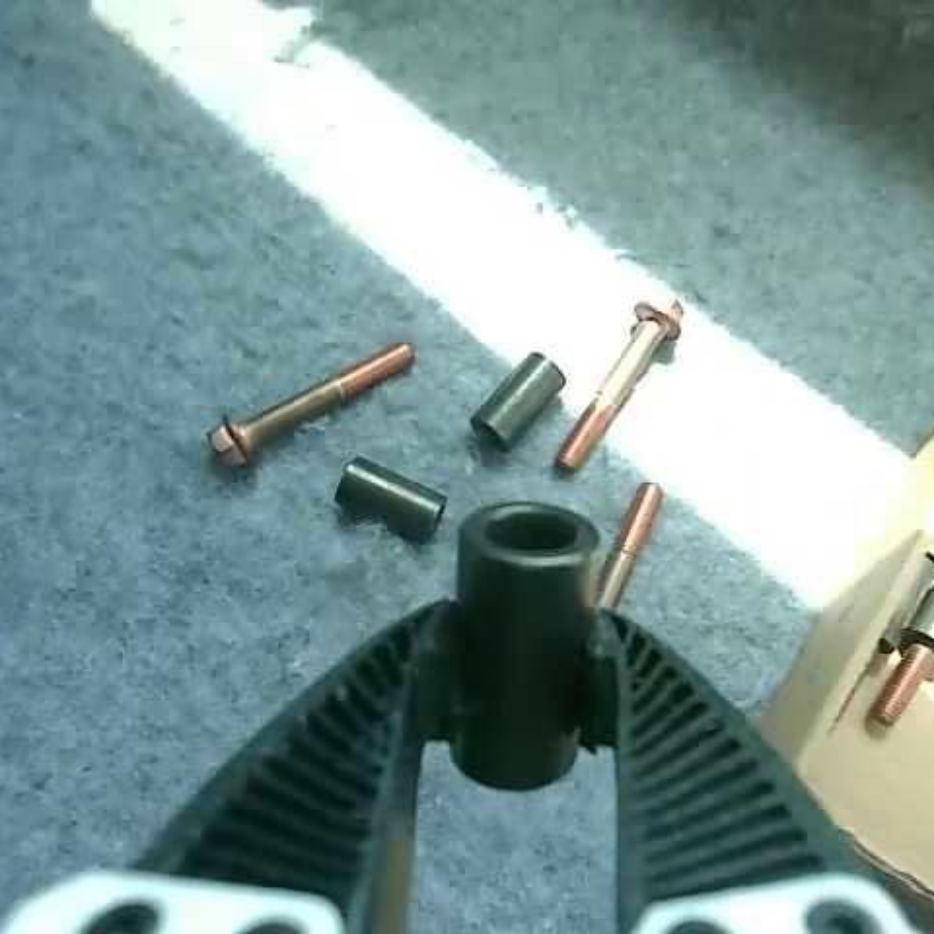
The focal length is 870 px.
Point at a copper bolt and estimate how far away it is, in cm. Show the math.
Location: (234, 438)
Endpoints: (215, 452), (399, 342)
Apparent size = √((399 − 215)² + (452 − 342)²) = 214 px
Actual size ≈ 7.2 cm
Distance = focal length × actual size ÷ apparent size = 870 × 7.2 ÷ 214 = 29.3 cm
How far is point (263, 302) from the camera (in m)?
0.32
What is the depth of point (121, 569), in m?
0.28
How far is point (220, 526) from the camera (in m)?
0.29
